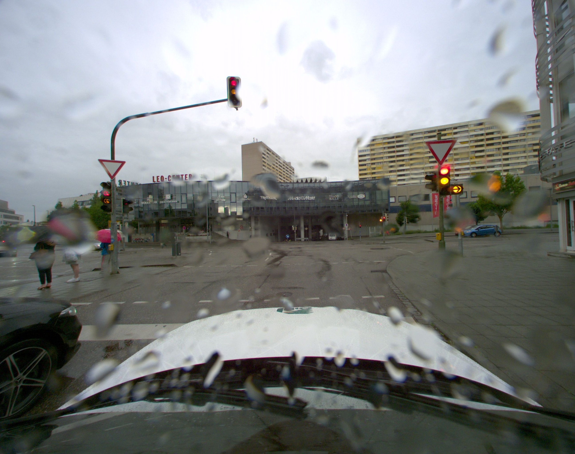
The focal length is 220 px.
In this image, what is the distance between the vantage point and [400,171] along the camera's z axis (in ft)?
22.0

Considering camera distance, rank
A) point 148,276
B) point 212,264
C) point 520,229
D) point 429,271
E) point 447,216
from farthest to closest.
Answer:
point 447,216
point 520,229
point 212,264
point 148,276
point 429,271

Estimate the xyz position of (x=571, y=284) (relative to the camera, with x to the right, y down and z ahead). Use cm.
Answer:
(621, 128, 477)

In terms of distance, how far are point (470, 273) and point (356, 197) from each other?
42.2 m

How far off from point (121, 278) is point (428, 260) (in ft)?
38.5

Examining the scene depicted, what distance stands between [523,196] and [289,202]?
121 ft

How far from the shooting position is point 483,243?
16.8 meters

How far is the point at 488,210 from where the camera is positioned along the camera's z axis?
3526cm

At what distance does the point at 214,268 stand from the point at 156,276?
6.82 feet

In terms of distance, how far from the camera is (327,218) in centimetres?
5685

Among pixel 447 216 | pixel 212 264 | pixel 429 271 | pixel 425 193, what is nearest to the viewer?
pixel 429 271

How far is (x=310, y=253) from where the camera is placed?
13868mm

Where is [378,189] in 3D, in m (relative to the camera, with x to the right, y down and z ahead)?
(18.64, -7.69, 46.01)

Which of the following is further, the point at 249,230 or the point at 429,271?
the point at 249,230

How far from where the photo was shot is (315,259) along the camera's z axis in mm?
10757

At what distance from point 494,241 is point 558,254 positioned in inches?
424

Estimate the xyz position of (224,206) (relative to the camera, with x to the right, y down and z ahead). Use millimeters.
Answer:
(-13415, -3716, 43202)

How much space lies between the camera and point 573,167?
8462 mm

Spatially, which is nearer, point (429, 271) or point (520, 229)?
point (429, 271)

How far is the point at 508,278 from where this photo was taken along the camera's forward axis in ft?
18.5

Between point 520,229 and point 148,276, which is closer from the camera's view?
point 148,276

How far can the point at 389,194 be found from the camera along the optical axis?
4538 cm

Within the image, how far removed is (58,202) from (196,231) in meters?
63.6
